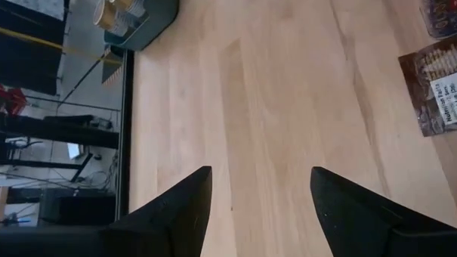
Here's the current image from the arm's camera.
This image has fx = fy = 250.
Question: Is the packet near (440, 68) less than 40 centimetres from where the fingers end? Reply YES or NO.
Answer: YES.

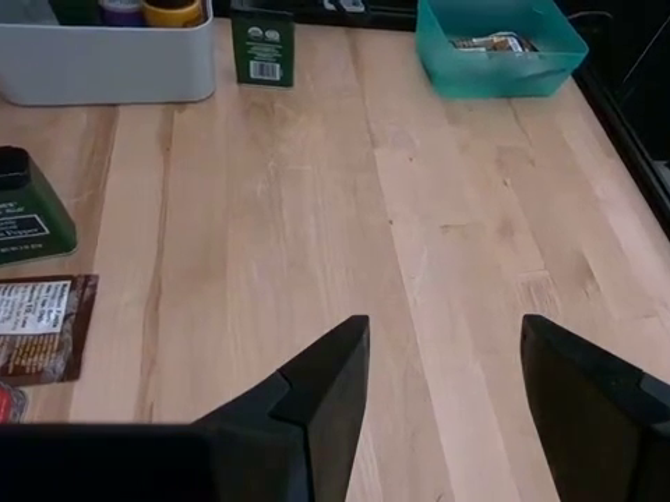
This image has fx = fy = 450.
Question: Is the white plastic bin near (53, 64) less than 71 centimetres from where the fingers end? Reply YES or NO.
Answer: YES.

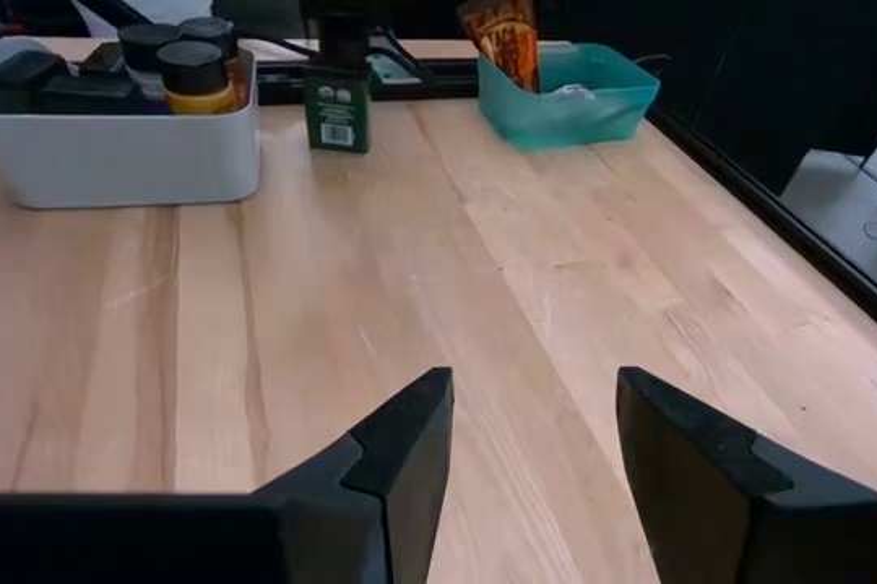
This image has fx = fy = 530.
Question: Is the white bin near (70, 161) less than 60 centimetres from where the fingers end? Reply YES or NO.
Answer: YES.

